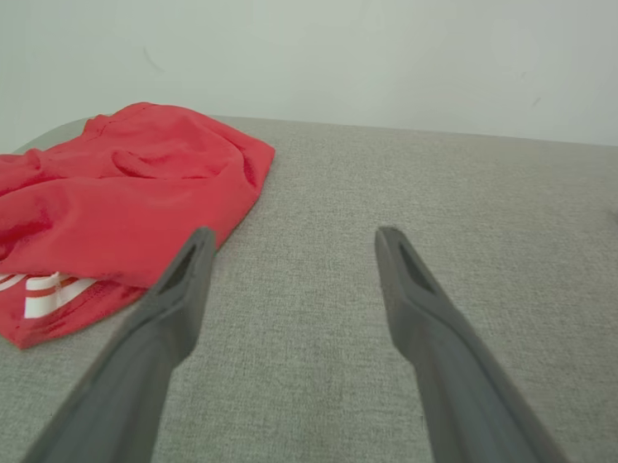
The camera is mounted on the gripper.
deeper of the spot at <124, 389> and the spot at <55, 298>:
The spot at <55, 298>.
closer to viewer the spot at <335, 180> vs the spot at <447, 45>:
The spot at <335, 180>.
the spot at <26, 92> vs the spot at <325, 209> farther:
The spot at <26, 92>.
